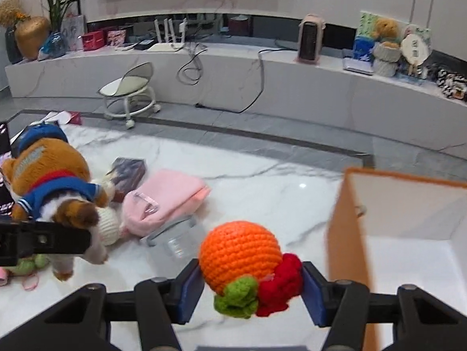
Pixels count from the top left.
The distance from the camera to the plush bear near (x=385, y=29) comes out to 1222 millimeters.
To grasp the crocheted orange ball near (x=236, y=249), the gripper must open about 36 millimeters.
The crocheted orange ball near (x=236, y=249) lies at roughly 127 millimeters from the camera.
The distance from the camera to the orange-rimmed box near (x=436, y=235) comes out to 399 millimeters.
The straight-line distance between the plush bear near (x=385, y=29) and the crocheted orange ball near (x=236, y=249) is 1539 millimeters.
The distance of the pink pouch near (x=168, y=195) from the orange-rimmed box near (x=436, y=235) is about 404 millimeters.
